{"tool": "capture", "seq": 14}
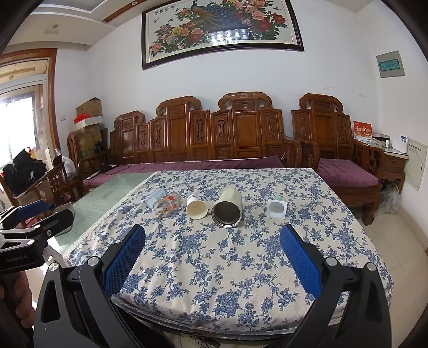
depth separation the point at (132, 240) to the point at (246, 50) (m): 1.179
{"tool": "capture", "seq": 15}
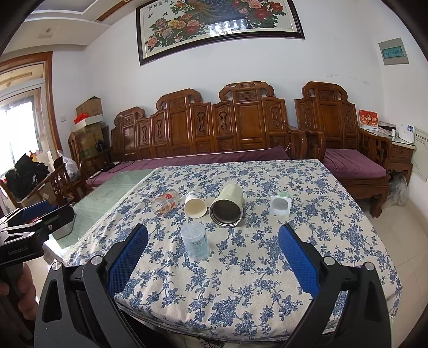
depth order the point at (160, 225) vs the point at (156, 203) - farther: point at (156, 203)
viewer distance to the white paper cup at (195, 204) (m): 0.502
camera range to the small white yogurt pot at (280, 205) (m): 0.446
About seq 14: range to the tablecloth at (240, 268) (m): 0.341
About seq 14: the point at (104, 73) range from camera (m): 1.615
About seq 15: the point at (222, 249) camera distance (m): 0.383
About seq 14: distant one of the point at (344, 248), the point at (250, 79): point at (250, 79)
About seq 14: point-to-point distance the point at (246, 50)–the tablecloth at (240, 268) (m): 1.808
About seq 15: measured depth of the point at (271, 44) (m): 1.122
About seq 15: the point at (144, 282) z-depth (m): 0.306
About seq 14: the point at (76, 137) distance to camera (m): 1.504
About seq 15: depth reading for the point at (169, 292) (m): 0.279
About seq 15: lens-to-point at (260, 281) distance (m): 0.282
